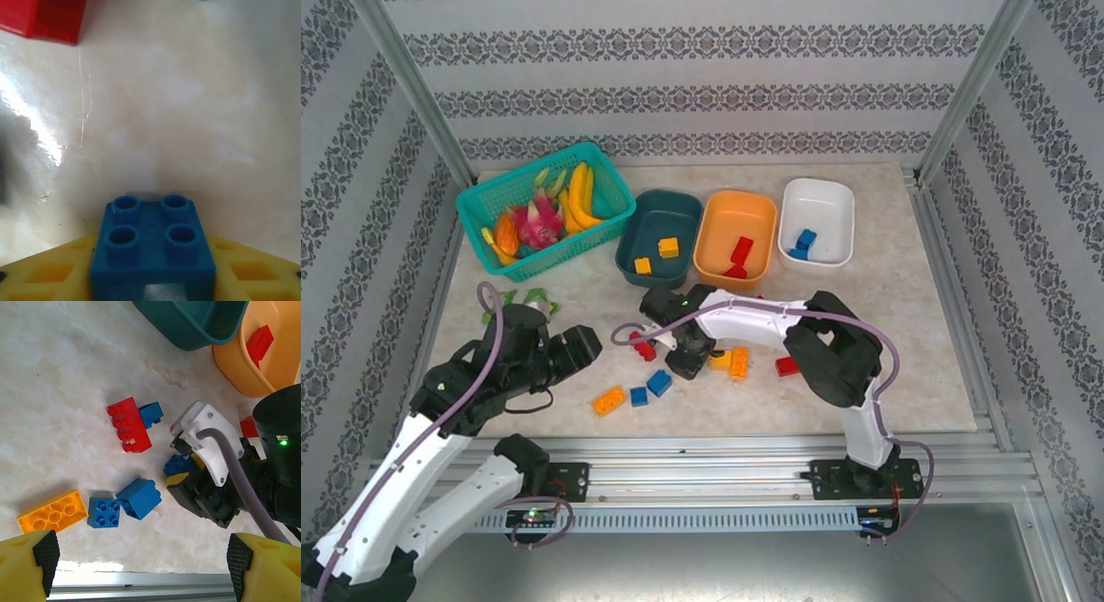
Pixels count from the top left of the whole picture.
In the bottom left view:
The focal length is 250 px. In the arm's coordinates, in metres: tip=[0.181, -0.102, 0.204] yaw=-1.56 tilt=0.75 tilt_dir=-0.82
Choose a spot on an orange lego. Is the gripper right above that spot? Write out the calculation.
Orange lego: pixel (53, 512)
Going straight down, the gripper lands at: (35, 489)
Error right in the picture ≈ 0.013 m
Error up in the picture ≈ -0.023 m
Picture right, in the arm's axes = (cos(yaw), sin(yaw)) = (cos(-1.56), sin(-1.56)) = (0.011, -1.000)
Picture up, in the arm's axes = (-sin(yaw), cos(yaw)) = (1.000, 0.011)
Move = error right × picture right + error up × picture up = 0.013 × (0.011, -1.000) + (-0.023) × (1.000, 0.011) = (-0.023, -0.013) m
New position = tip + move = (0.181, -0.102) + (-0.023, -0.013) = (0.158, -0.115) m
Length of the move = √((-0.023)² + (-0.013)²) = 0.026 m
Lined up (within 0.02 m)? 0.026 ≥ 0.02, so no
